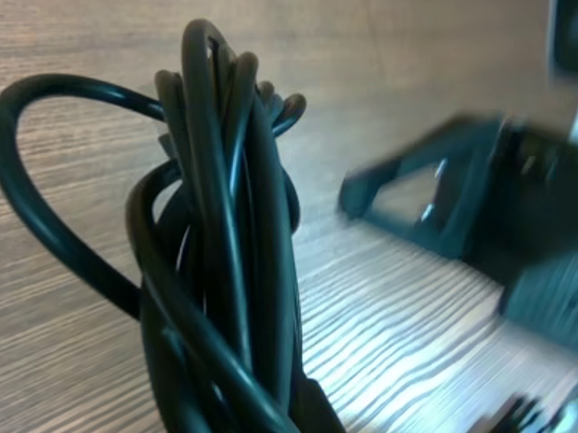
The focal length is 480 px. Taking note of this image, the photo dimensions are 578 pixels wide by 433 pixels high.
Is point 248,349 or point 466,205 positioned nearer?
point 248,349

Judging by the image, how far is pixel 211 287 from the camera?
0.266ft

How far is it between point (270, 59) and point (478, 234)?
0.20 metres

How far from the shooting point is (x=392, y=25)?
0.44 metres

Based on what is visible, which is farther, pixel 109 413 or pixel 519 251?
pixel 109 413

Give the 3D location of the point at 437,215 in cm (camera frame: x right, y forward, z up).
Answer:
(6.5, 21.3, 0.0)

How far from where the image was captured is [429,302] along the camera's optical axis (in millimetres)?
429

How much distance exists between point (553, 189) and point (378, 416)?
25.2cm

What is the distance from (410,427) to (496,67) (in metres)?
0.40

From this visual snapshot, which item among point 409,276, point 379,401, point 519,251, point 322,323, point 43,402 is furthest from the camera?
point 409,276

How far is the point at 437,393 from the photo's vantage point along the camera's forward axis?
42.3 cm

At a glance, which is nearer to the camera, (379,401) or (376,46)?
(379,401)

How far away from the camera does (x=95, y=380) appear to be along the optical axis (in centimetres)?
24.4

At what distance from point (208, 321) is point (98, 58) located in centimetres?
23.7

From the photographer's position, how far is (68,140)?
0.25m

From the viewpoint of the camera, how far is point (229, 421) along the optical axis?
7.1 cm

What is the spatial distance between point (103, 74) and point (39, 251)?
0.10m

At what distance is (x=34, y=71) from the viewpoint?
9.62 inches

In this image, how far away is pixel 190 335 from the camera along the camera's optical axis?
0.07 meters

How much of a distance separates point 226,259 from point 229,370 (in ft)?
0.06

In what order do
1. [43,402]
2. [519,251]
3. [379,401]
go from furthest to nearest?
[379,401]
[43,402]
[519,251]

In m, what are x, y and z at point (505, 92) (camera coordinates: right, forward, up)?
(0.247, 0.558, 0.142)

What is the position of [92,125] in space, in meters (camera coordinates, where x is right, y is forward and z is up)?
(-0.108, 0.260, 0.050)
